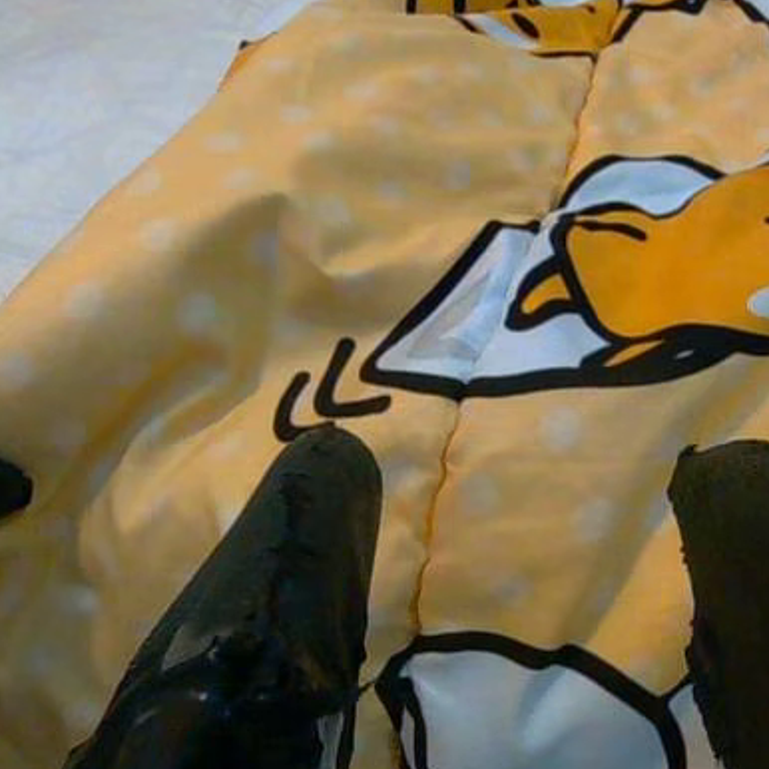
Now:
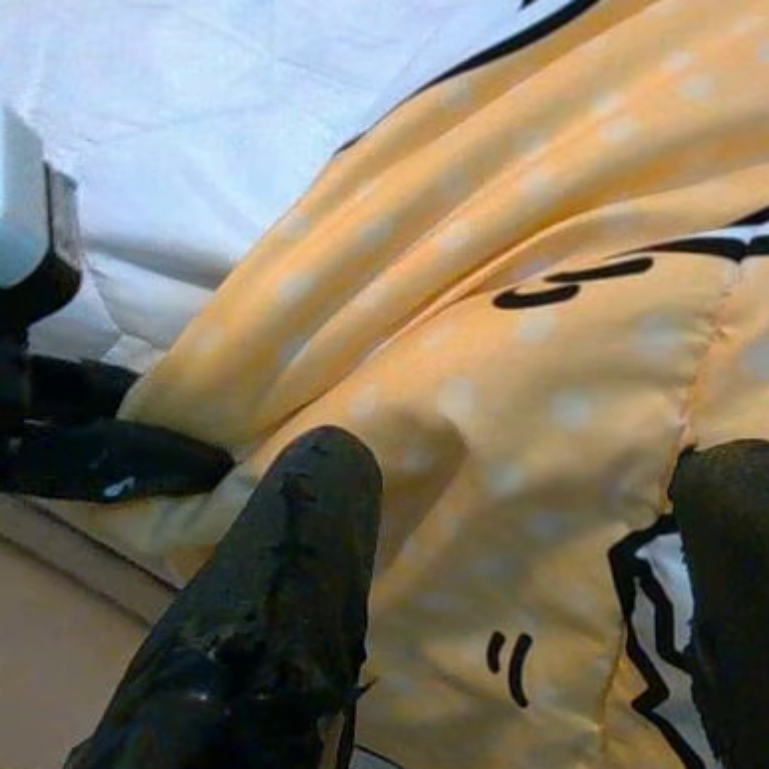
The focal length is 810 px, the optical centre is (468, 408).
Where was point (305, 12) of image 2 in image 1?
out of view
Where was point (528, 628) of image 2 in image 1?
out of view
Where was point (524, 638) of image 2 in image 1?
out of view
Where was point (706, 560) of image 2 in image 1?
on the gripper
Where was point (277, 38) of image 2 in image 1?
out of view
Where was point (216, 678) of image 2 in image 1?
on the gripper
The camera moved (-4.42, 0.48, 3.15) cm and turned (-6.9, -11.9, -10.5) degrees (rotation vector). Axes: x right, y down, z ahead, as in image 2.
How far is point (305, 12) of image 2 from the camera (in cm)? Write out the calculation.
Match in image 1: out of view, so can't triangulate
Estimated depth ≈ 36.3 cm
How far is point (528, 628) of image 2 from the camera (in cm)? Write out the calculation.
Match in image 1: out of view, so can't triangulate
Estimated depth ≈ 24.0 cm
